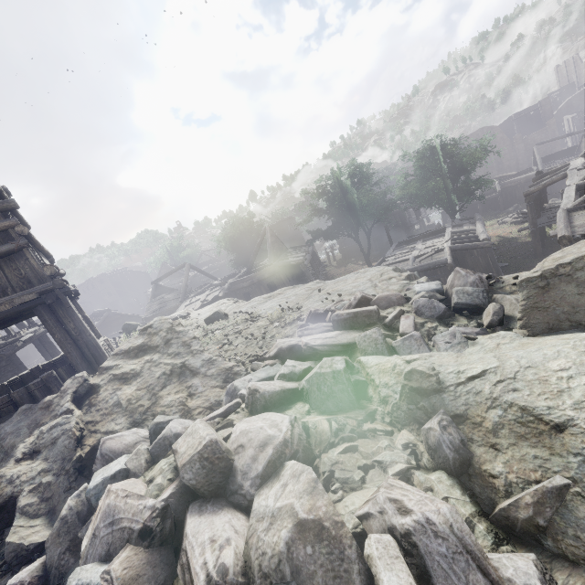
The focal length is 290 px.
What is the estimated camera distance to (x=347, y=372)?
2.96m

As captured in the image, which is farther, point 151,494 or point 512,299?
point 512,299

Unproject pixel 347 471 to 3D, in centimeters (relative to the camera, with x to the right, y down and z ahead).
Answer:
(41, 132, 216)

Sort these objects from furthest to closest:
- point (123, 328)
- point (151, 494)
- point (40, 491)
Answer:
point (123, 328) → point (40, 491) → point (151, 494)

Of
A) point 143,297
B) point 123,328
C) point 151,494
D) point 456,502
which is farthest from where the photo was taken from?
point 143,297

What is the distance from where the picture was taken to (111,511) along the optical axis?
2094 mm

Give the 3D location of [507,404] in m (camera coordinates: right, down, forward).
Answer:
(1.39, 0.72, 1.88)

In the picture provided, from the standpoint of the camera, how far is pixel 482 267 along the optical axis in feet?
63.3

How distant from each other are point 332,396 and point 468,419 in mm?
1121

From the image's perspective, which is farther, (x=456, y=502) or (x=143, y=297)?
(x=143, y=297)

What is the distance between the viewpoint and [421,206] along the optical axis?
31.3 meters

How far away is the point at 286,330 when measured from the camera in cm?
634

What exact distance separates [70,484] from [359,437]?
3608 millimetres

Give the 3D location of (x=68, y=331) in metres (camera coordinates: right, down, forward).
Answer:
(-5.29, 0.92, 6.89)

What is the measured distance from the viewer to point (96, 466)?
3.30 metres

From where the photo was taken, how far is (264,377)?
3.82 m

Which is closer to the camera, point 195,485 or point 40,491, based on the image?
point 195,485

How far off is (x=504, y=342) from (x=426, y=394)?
1138 millimetres

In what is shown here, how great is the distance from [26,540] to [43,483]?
0.64 meters

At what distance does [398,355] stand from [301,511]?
7.65ft

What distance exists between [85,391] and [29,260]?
3633 mm

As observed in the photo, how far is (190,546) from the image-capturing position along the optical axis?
168cm

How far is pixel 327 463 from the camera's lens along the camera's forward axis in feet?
7.38
